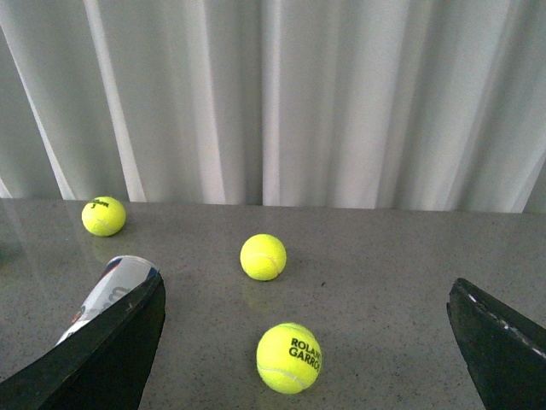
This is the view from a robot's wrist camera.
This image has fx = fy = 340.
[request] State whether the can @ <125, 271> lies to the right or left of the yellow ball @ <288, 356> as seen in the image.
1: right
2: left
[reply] 2
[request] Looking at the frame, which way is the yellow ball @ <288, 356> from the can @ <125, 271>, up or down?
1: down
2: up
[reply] 1
